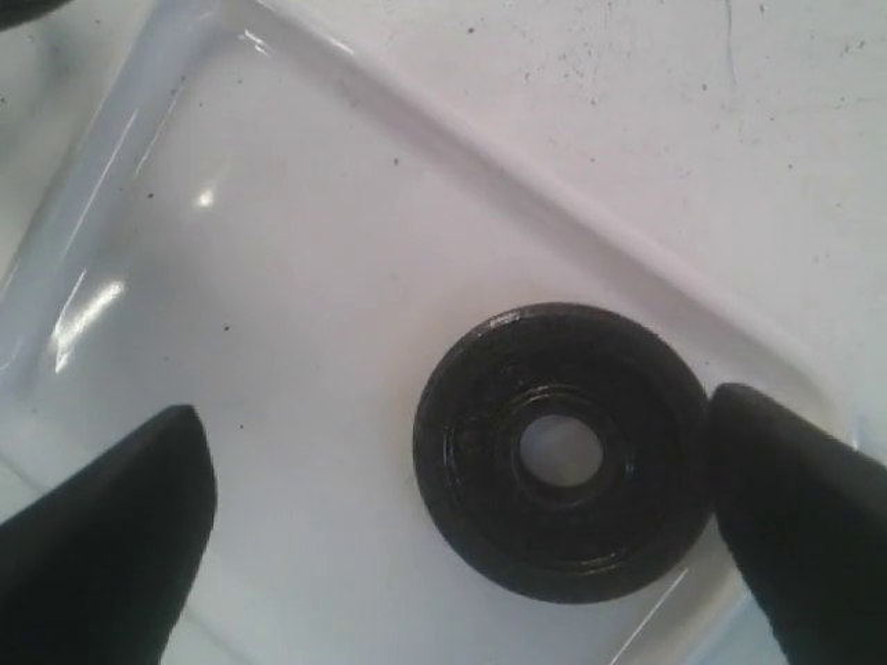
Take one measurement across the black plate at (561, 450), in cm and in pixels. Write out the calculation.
Physical size ≈ 8.6 cm
Opposite edges: (561, 304), (561, 601)
Apparent size = 601 - 304 = 297 px
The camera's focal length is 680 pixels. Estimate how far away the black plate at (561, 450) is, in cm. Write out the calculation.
Distance = focal length · physical size / apparent size = 680 · 8.6 / 297 = 19.7 cm
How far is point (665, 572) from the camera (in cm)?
19.7
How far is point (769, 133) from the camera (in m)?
0.196
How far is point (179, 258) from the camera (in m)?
0.237
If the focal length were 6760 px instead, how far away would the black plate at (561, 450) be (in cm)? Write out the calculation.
Distance = focal length · physical size / apparent size = 6760 · 8.6 / 297 = 195.7 cm
